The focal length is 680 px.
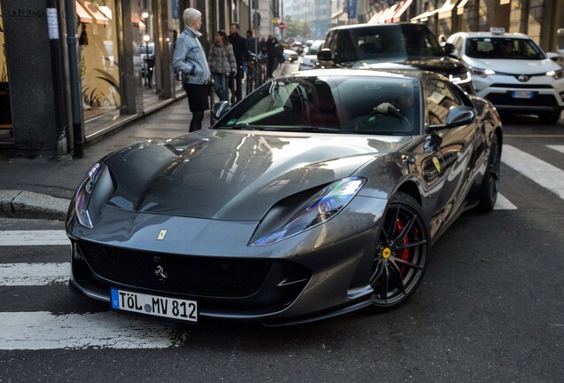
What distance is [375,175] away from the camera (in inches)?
148

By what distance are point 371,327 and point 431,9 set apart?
41.5 meters

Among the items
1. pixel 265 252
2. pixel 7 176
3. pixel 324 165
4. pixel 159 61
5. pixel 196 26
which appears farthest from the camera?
pixel 159 61

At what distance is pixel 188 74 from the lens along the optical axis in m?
9.12

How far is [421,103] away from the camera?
482cm

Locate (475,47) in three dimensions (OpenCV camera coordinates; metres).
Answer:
(4.17, -3.10, 14.69)

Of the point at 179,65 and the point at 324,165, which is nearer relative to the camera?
the point at 324,165

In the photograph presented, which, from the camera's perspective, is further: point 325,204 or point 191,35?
point 191,35

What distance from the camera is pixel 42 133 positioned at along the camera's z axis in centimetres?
885

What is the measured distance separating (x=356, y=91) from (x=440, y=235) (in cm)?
120

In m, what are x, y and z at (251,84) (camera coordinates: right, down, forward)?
(-0.80, -2.78, 17.78)

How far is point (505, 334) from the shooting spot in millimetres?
3615

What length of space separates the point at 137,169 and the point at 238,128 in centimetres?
112

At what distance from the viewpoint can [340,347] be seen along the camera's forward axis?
343 centimetres

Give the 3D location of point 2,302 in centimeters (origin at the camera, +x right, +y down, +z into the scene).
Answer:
(-171, 68, 417)

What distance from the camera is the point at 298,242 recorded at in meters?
3.28

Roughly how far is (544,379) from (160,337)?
1.89m

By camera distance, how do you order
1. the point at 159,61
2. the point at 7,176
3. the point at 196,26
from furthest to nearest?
the point at 159,61 > the point at 196,26 > the point at 7,176

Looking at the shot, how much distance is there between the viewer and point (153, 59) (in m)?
16.8

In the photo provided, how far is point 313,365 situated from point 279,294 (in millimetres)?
371

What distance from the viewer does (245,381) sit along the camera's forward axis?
10.1ft

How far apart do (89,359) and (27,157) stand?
618 cm

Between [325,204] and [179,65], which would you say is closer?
[325,204]
